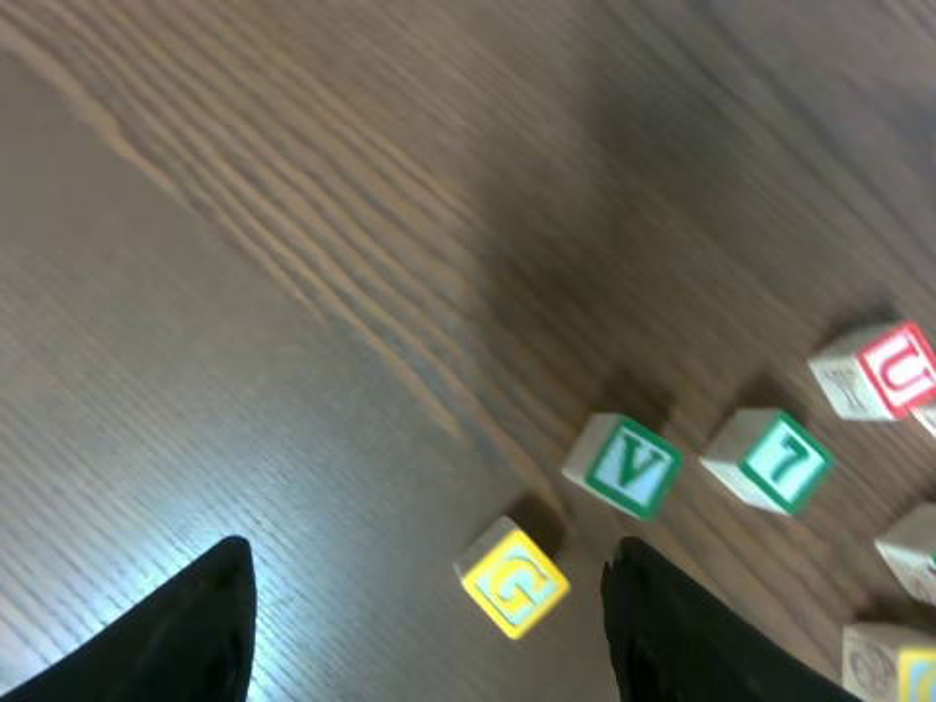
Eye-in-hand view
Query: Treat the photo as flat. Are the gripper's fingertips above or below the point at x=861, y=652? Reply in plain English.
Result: In the photo, the gripper's fingertips are above the point at x=861, y=652.
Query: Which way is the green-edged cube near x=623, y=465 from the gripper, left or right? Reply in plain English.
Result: For alignment with the green-edged cube near x=623, y=465, the direction of travel is right.
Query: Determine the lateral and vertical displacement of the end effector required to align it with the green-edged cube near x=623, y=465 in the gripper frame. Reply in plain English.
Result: The alignment correction needed for the green-edged cube near x=623, y=465 in the tool frame is 7.5 centimeters right and 7.2 centimeters down.
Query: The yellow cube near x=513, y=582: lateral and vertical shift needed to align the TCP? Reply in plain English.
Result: The in-plane displacement between the gripper axis and the yellow cube near x=513, y=582 amounts to 3.3 centimeters right and 10.7 centimeters down.
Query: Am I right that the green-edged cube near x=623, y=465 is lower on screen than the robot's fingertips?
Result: No.
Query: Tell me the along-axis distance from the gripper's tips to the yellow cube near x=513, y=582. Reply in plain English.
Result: The yellow cube near x=513, y=582 lies ahead of the gripper tips, along the gripper axis, by 10.2 centimeters.
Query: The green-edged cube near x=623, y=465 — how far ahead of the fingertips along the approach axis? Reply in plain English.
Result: Projected onto the approach axis, the distance from the fingertips to the green-edged cube near x=623, y=465 comes to 12.6 centimeters.
